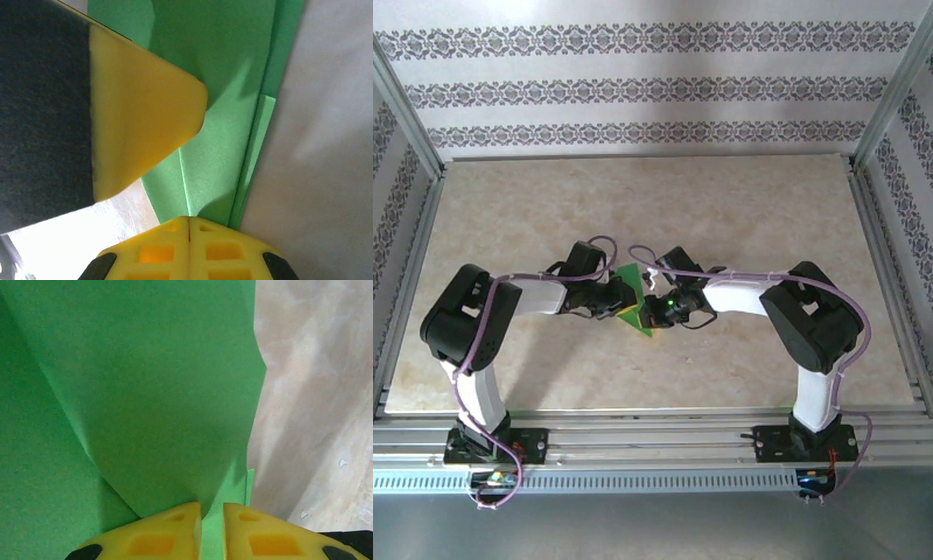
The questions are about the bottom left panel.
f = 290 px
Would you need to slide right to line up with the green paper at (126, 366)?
nope

